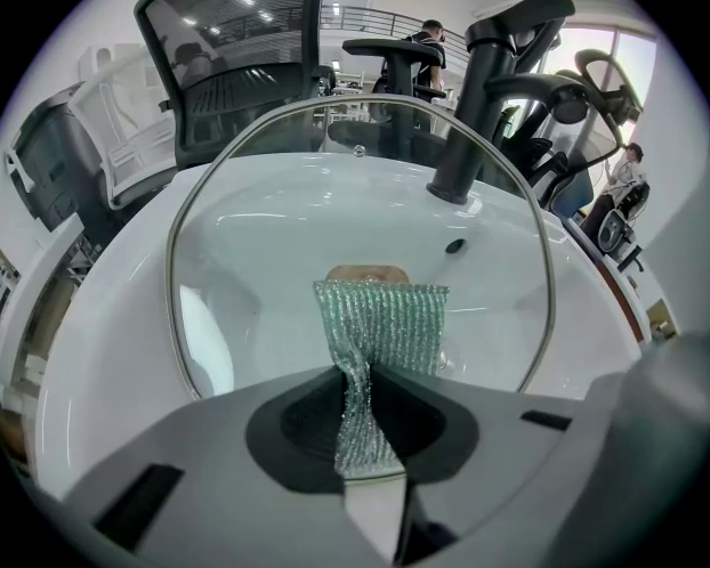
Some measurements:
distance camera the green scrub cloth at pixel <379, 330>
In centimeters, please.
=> approx. 10.5 cm
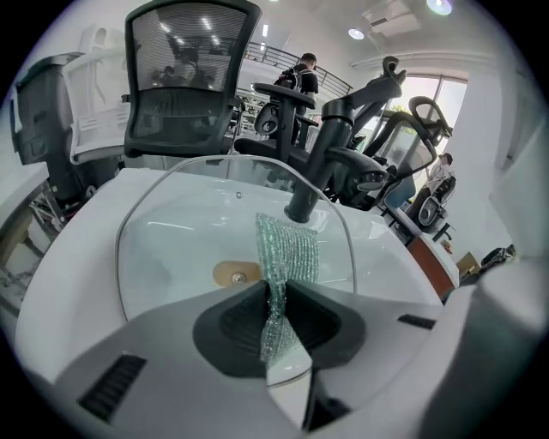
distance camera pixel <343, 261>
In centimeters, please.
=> approx. 23.9 cm
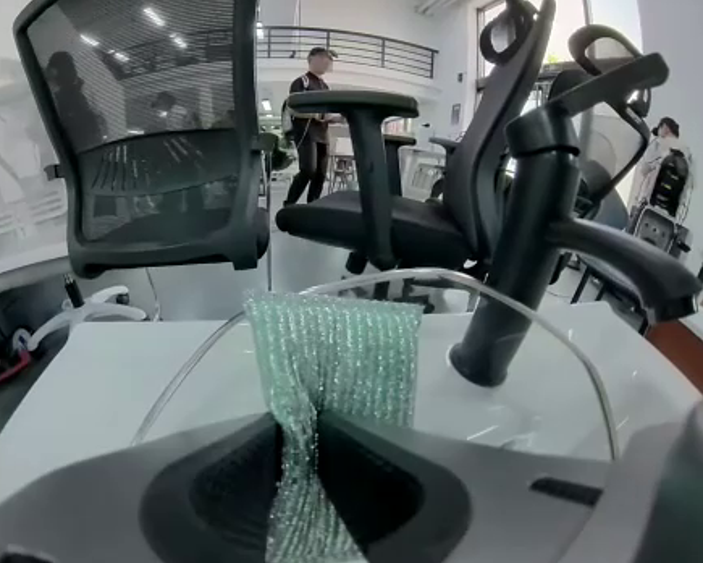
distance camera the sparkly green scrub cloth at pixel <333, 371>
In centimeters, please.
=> approx. 10.5 cm
